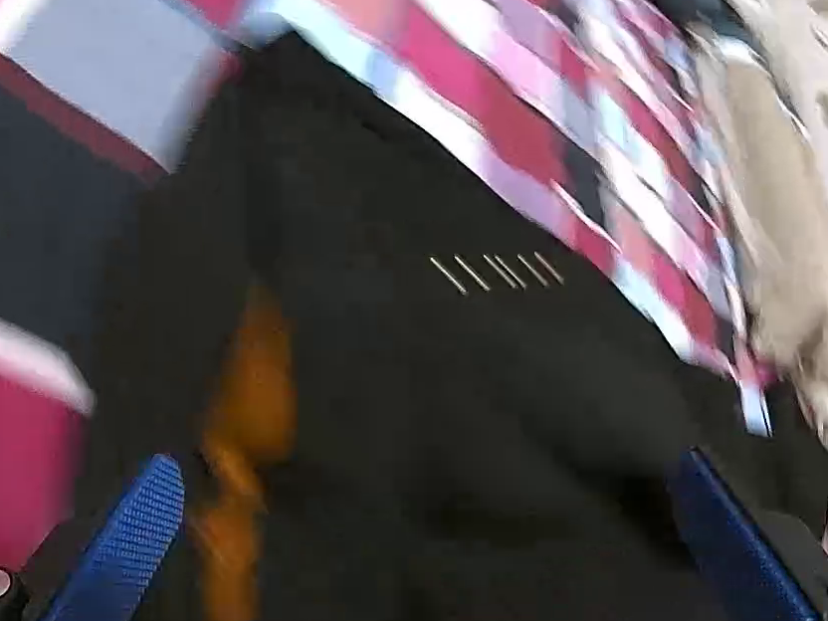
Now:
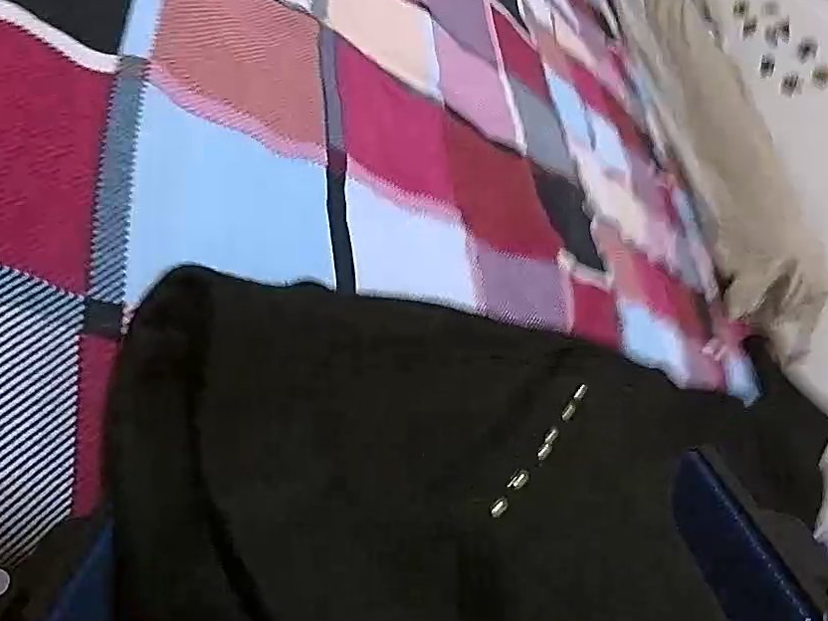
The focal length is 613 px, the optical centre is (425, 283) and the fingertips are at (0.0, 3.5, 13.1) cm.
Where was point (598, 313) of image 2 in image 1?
[597, 251]
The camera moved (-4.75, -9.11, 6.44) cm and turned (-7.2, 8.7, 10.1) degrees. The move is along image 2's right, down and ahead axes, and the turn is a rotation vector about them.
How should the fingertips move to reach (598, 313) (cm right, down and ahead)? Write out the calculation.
Match in image 1: (597, 251)
Lens distortion: small
With the camera's turn undone = (597, 251) rotated by (7.2, -8.7, -10.1) degrees = (488, 154)
Disparity in y = 154 − 313 = -159 px
Pixels from centre = 154 − 283 = -129 px
Depth = (focal length × move down − pixels from centre × move ahead) / disparity = (613 × (-9.11) − (-129) × 6.44) / (-159) = (-5584.43 − (-830.76)) / (-159) = -4753.67 / (-159) = 29.9 cm
Right of the camera ≈ 8.7 cm
Down from the camera ≈ 1.5 cm
From the fingertips = (right, down, depth) − fingertips = (8.7, 1.5, 29.9) − (0.0, 3.5, 13.1) = (8.7, -2.0, 16.8) cm
Is that point where the fingertips would close? no
